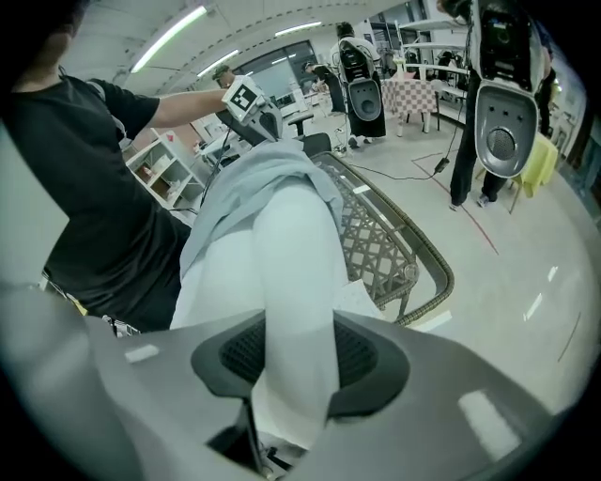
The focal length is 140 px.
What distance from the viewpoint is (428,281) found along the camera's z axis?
8.02 inches

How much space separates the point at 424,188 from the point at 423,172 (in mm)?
255

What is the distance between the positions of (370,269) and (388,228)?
0.352 ft

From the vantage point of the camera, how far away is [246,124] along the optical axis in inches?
12.24

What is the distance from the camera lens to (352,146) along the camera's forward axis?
170.2cm

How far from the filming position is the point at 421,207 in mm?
940

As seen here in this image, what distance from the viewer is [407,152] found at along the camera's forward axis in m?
1.289

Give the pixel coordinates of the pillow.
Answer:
(295, 273)

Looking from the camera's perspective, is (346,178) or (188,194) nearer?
(346,178)

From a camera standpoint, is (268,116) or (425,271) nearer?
(425,271)

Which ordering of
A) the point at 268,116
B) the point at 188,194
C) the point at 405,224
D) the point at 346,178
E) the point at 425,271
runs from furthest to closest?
the point at 188,194, the point at 346,178, the point at 268,116, the point at 405,224, the point at 425,271

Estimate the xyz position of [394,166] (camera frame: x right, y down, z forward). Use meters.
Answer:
(1.017, -0.799, 1.252)

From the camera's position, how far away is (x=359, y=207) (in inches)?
13.91

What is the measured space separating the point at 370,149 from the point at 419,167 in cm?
67.1

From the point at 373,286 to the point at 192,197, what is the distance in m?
3.295

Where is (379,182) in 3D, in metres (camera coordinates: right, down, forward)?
(0.779, -0.571, 1.222)

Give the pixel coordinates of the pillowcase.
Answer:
[253, 178]

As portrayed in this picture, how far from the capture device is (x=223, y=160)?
178.7 cm

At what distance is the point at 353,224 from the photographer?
33.3cm
